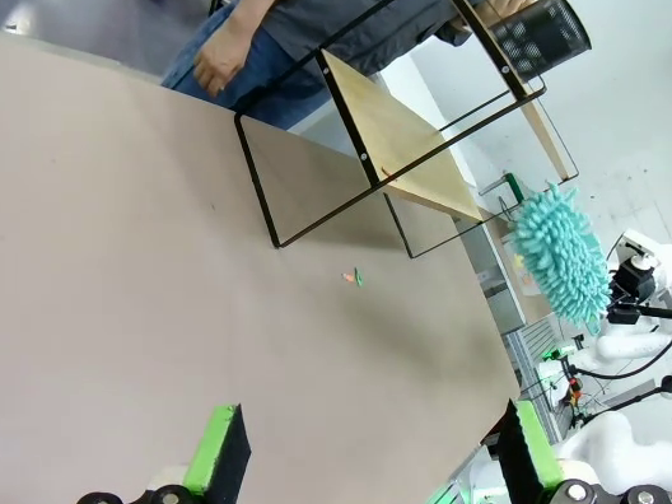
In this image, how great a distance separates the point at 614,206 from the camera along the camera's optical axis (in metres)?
2.417

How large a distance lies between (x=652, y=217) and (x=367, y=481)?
2582 millimetres

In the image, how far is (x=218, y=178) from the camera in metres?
0.574

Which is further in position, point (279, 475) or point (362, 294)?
point (362, 294)

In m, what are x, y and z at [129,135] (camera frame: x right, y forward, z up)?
(-0.235, 0.478, 0.136)

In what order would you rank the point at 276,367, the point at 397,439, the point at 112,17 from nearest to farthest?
1. the point at 276,367
2. the point at 397,439
3. the point at 112,17

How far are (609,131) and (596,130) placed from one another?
85mm

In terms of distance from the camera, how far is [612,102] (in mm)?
2494

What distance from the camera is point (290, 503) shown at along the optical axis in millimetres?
402

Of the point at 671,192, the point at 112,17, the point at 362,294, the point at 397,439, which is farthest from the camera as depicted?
the point at 671,192

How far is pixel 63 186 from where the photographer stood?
0.377 meters

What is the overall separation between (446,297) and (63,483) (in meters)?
0.916

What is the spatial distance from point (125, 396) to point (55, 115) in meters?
0.295

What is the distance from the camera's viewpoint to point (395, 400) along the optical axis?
64.7 cm

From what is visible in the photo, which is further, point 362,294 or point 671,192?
point 671,192

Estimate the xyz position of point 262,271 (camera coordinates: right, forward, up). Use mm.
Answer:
(-90, 555, -23)

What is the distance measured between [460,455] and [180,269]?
569 mm

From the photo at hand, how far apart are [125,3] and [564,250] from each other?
72.62 inches

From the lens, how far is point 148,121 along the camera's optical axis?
516 millimetres

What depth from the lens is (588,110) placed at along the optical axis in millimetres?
2577

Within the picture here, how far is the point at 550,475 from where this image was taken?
0.091 metres

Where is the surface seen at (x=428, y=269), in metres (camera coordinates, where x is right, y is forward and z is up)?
(0.210, 1.030, -0.037)
